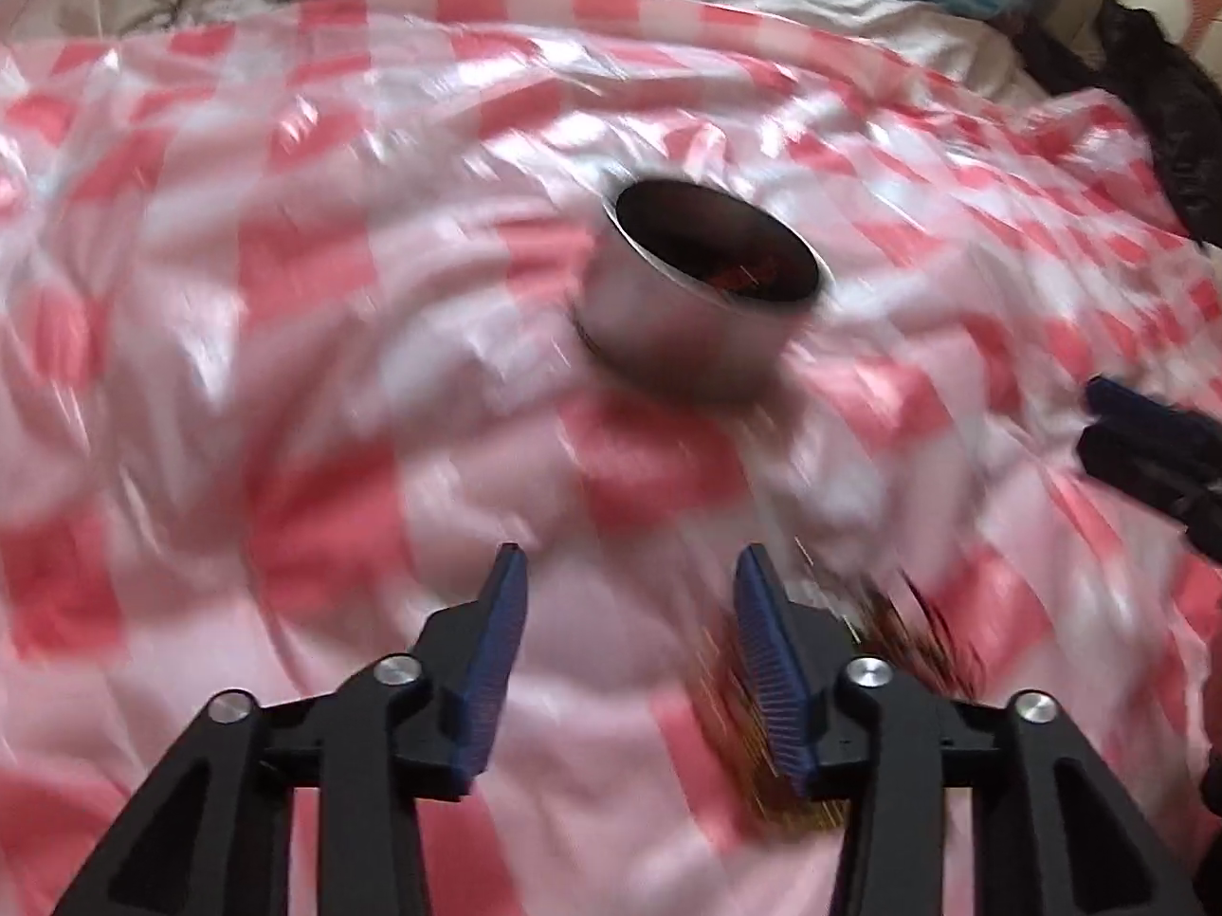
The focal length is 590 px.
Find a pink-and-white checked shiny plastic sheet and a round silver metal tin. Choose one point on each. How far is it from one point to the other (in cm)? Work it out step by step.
Pink-and-white checked shiny plastic sheet: at (158, 270), depth ≈ 16.2 cm
Round silver metal tin: at (689, 308), depth ≈ 19.5 cm
Offset in the image plane ≈ 19.7 cm
Depth offset = 19.5 − 16.2 = 3.3 cm
Total distance = √(offset in the image plane² + depth offset²) = √(19.7² + 3.3²) = 20.0 cm
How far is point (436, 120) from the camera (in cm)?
24.8
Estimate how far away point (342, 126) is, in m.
0.244
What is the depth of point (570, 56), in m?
0.337
